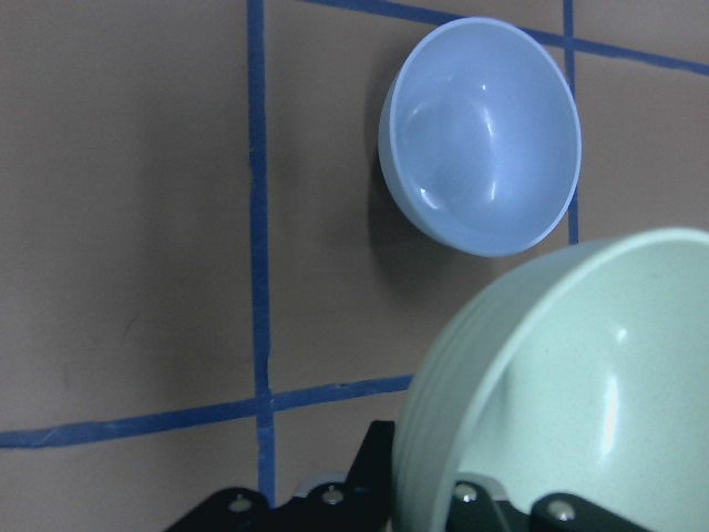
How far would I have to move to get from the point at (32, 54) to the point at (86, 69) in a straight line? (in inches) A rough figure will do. 1in
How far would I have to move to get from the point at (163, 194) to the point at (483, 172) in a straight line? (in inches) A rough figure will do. 8in
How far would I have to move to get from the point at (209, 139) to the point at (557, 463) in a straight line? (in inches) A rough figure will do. 9in
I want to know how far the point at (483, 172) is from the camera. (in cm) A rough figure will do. 35cm
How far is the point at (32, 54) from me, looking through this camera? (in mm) 252mm
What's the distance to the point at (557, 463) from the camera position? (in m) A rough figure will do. 0.16m
